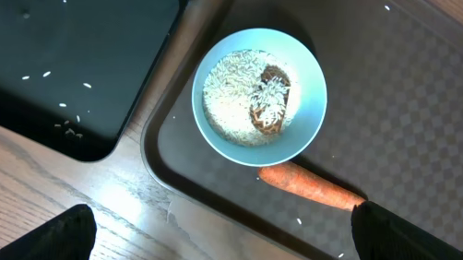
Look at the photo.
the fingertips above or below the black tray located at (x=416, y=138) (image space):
below
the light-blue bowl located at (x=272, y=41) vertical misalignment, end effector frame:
up by 9 mm
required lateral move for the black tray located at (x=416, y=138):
right
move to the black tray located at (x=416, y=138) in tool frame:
right by 215 mm, down by 100 mm, forward by 216 mm
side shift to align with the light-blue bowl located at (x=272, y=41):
right by 45 mm
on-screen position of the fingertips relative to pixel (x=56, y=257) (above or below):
above
